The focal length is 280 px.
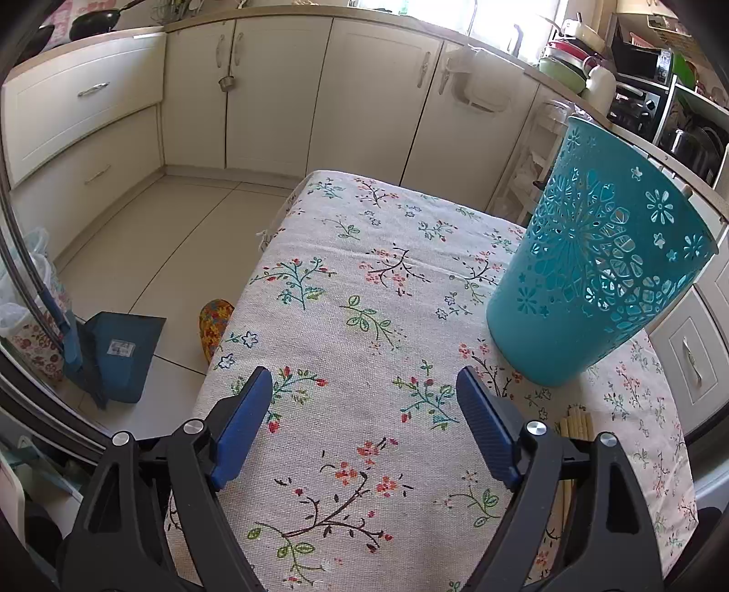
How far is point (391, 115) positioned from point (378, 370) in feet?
3.15

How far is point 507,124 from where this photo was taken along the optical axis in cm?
77.0

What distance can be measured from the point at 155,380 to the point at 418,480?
622 mm

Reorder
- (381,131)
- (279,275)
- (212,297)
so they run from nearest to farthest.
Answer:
(279,275) → (212,297) → (381,131)

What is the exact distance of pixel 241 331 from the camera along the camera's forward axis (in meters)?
0.15

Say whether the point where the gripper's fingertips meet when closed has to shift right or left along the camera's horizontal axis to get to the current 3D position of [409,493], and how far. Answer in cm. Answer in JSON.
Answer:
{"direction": "right", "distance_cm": 2.3}

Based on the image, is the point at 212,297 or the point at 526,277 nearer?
the point at 526,277

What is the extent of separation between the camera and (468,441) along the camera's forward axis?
0.13 metres

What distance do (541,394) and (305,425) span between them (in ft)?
0.53

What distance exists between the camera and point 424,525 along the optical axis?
9.7 cm

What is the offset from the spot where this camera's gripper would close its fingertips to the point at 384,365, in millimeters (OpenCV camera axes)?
(13, 5, 26)

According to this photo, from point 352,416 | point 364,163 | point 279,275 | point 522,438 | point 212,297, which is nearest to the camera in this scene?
point 522,438

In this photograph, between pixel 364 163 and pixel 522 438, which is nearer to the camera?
pixel 522 438

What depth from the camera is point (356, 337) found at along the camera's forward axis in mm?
164

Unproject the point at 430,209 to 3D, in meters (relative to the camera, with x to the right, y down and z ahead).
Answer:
(0.075, -0.097, 0.297)

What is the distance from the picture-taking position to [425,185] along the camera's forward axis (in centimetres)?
101.3

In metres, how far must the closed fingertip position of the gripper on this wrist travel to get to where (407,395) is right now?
0.04

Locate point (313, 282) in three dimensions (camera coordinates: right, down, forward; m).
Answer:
(-0.033, -0.009, 0.185)

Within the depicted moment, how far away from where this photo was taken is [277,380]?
0.440ft

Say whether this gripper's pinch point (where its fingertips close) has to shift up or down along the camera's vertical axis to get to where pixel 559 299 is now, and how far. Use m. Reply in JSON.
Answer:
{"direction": "up", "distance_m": 0.033}

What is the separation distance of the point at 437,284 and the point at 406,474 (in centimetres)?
14.3

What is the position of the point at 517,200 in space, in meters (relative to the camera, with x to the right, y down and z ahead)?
(0.539, -0.333, 0.833)

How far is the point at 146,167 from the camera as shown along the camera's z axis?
882 mm

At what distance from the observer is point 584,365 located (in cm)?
14.2

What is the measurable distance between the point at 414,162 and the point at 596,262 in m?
0.98

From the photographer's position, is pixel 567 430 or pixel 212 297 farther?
pixel 212 297

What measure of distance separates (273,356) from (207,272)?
721 mm
